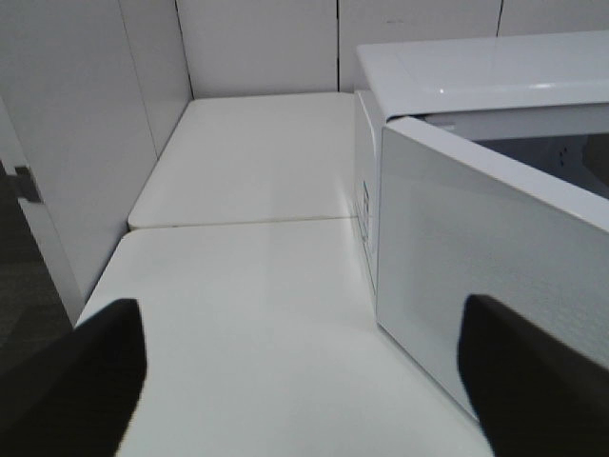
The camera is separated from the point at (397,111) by 43.9 centimeters.
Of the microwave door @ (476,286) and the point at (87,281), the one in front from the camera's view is the microwave door @ (476,286).
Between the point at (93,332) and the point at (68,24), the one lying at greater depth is the point at (68,24).
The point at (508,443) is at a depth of 9.0 centimeters.
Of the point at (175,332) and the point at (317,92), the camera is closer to the point at (175,332).
